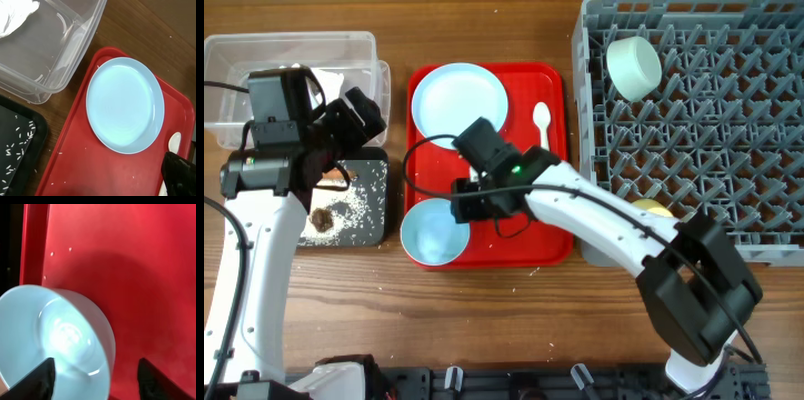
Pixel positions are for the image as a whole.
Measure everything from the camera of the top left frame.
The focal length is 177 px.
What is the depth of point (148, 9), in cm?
42.2
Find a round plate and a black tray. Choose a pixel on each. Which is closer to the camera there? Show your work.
Round plate: at (125, 106), depth ≈ 35.3 cm
Black tray: at (35, 138), depth ≈ 27.8 cm
Comparison: 27.8 < 35.3
Closer: black tray
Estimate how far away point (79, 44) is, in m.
0.224
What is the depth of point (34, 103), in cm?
28.7
